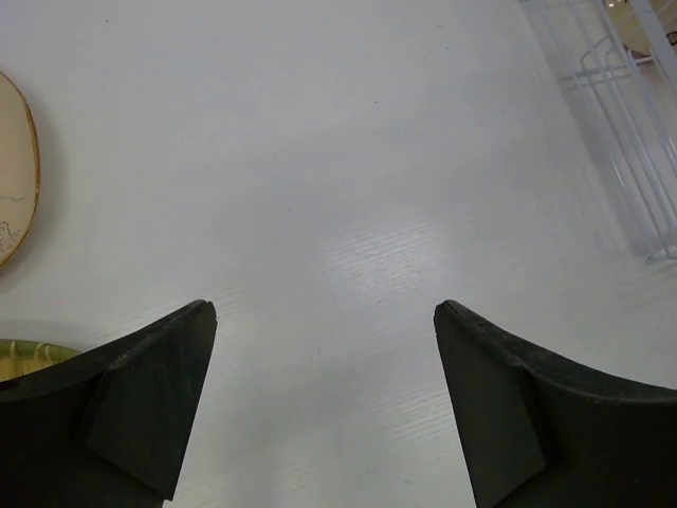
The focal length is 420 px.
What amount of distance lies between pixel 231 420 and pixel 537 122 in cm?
38.6

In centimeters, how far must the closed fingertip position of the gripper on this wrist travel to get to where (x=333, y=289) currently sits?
18.1

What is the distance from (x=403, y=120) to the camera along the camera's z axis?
0.376 metres

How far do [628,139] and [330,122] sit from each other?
310 millimetres

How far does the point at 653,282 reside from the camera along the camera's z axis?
389 mm

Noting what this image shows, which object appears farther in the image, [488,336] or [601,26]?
[601,26]

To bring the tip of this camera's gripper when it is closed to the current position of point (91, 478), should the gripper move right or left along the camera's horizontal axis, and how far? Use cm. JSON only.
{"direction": "left", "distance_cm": 4.2}

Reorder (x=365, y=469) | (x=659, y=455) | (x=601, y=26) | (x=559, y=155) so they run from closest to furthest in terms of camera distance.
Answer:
(x=659, y=455), (x=365, y=469), (x=559, y=155), (x=601, y=26)

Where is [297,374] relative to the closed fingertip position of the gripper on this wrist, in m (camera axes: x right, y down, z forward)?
(-0.027, 0.070, 0.162)

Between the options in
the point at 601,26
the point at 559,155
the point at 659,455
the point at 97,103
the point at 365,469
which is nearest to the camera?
the point at 659,455

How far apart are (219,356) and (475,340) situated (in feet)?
0.786

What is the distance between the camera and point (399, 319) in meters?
0.336

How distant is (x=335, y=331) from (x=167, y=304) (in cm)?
12.8

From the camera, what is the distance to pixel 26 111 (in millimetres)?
298

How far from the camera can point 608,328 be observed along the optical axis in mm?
370

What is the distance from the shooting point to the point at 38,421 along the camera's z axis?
2.54 inches

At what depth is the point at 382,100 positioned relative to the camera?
0.376 meters

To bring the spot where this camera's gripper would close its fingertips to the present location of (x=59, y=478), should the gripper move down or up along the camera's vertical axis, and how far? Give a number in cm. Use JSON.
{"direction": "down", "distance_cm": 2.1}

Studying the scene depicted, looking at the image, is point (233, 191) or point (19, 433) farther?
point (233, 191)

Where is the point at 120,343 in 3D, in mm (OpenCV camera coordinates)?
(-54, 20, 101)

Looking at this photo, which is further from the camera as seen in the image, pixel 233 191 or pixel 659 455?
pixel 233 191

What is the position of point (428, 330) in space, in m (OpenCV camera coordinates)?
(0.071, 0.058, 0.338)

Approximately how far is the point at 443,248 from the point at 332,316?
0.114 meters

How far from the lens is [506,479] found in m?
0.087

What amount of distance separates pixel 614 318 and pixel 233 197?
1.158 ft

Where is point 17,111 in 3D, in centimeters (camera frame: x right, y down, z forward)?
(-23.6, -10.8, 29.8)

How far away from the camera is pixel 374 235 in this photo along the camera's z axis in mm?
347
